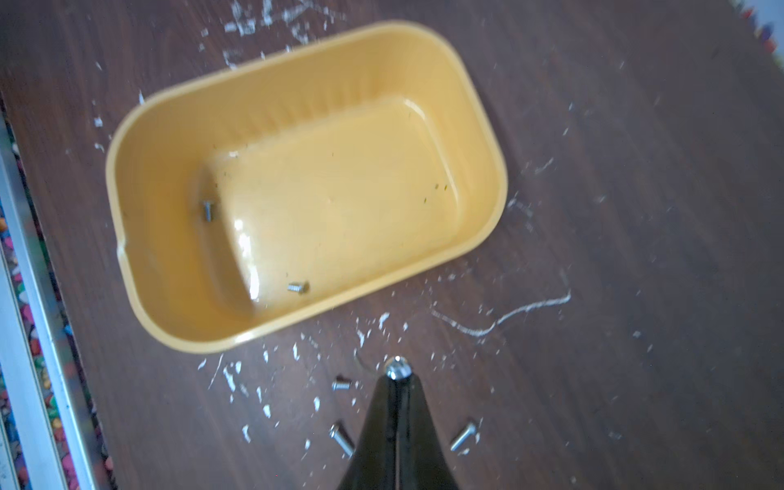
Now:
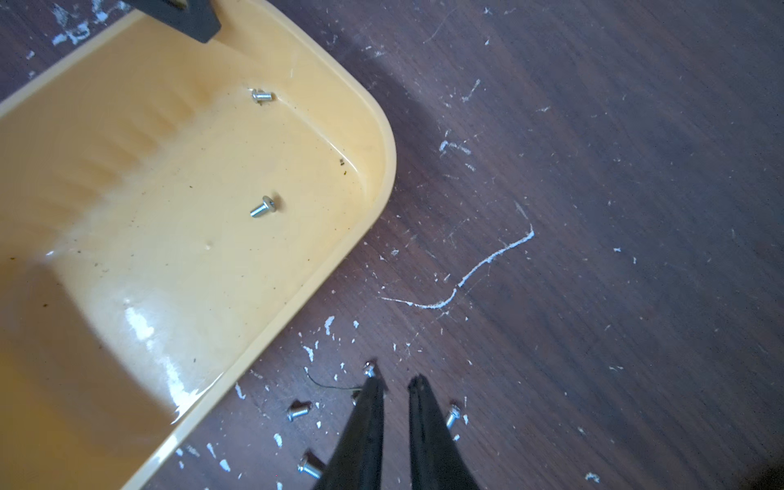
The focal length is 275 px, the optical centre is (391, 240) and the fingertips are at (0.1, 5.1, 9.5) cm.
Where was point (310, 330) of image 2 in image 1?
[366, 318]
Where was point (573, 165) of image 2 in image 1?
[615, 251]
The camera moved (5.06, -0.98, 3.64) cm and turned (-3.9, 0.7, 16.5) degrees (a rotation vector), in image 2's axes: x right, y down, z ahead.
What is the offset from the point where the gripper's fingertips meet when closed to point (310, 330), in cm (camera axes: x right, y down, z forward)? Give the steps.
Match in image 1: (366, 318)
Lens distortion: small
With the camera's turn undone = (366, 318) rotated by (3.9, -0.7, -16.5) degrees = (383, 303)
Shift in x = 383 - 310 = 73 px
Pixels from centre = 383 - 391 = -8 px
Depth = (focal length * move right - pixels from centre * move ahead) / shift = (275 * 5.06 - (-8) * 3.64) / 73 = (1391.5 - (-29.12)) / 73 = 1420.62 / 73 = 19.5 cm
Right of the camera: about -5.8 cm
Down from the camera: about 5.9 cm
Offset = (right, down, depth) - fingertips = (-5.8, 5.9, 19.5) - (0.1, 5.1, 9.5) = (-5.9, 0.8, 10.0) cm
Would the fingertips close on that exact spot? no
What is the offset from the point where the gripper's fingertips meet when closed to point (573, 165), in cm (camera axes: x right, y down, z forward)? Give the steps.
Match in image 1: (615, 251)
Lens distortion: small
With the camera's turn undone = (615, 251) rotated by (3.9, -0.7, -16.5) degrees = (602, 169)
Shift in x = 602 - 573 = 29 px
Pixels from centre = 602 - 391 = 211 px
Depth = (focal length * move right - pixels from centre * move ahead) / shift = (275 * 5.06 - 211 * 3.64) / 29 = (1391.5 - 768.04) / 29 = 623.46 / 29 = 21.5 cm
Right of the camera: about 14.3 cm
Down from the camera: about -5.4 cm
Offset = (right, down, depth) - fingertips = (14.3, -5.4, 21.5) - (0.1, 5.1, 9.5) = (14.2, -10.5, 12.0) cm
Would the fingertips close on that exact spot? no
